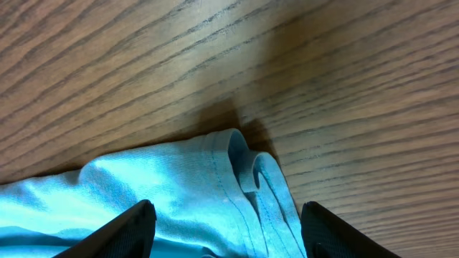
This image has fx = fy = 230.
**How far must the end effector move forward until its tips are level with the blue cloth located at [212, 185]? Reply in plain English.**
The fingertips would draw even with the blue cloth located at [212, 185] after a forward move of 1.1in.

